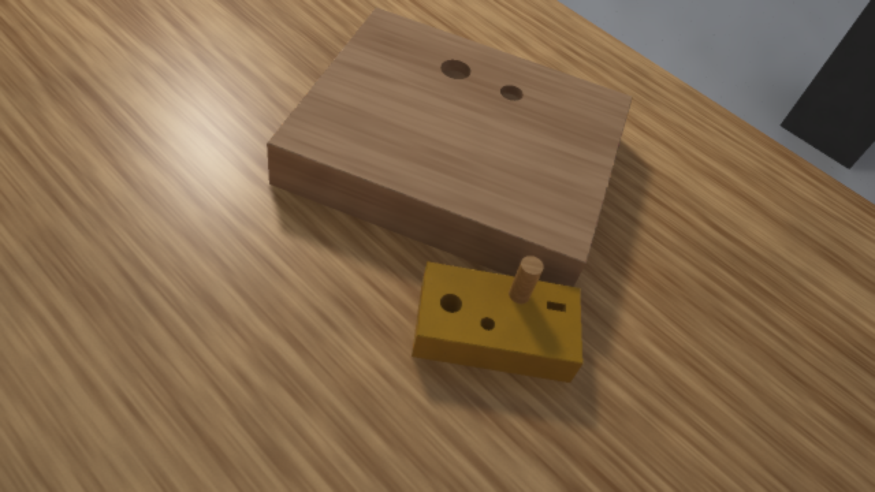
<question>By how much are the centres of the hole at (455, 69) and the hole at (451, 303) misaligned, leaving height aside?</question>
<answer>Approx. 6 inches</answer>
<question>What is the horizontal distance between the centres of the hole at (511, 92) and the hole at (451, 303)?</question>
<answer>Approx. 6 inches</answer>
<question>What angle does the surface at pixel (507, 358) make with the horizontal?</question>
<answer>Approx. 89 degrees</answer>
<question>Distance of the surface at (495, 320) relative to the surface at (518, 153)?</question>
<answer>Approx. 4 inches</answer>
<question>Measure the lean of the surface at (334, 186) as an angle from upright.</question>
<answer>Approx. 0 degrees</answer>
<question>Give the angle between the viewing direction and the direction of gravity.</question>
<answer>Approx. 39 degrees</answer>
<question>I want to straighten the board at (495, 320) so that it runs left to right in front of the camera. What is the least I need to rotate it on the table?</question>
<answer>Approx. 6 degrees</answer>
